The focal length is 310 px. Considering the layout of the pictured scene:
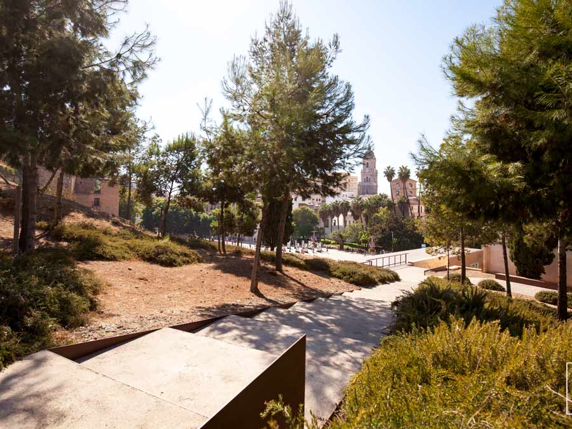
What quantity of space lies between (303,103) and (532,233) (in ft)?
43.4

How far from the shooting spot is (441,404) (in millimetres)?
1931

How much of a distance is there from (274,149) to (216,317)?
481 centimetres

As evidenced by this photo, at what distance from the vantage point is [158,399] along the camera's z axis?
2799 mm

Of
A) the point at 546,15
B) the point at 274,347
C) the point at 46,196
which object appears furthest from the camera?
the point at 46,196

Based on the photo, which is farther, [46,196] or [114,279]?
[46,196]

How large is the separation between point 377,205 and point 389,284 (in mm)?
55806

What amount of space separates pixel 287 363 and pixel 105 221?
762 inches

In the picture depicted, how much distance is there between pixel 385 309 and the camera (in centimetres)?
904

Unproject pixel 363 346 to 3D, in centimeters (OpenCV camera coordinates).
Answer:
(130, 222, 525)

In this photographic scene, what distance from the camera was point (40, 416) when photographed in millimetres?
2454

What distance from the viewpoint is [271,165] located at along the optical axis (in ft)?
28.5

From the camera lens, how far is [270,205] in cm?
1985

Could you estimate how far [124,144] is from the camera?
15.4 metres

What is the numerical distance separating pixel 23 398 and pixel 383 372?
10.4ft

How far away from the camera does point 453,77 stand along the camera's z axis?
7122 millimetres

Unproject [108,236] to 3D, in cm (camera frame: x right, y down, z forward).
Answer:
(-870, 107, 1471)

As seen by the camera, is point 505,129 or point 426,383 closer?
point 426,383

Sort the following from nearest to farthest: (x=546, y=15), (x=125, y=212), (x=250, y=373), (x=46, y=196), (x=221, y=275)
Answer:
(x=250, y=373), (x=546, y=15), (x=221, y=275), (x=46, y=196), (x=125, y=212)

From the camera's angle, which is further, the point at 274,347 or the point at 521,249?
the point at 521,249

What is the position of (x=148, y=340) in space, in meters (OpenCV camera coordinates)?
(-1.98, 1.80, 4.35)

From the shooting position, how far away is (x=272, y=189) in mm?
9350

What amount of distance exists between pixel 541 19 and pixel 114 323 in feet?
33.2
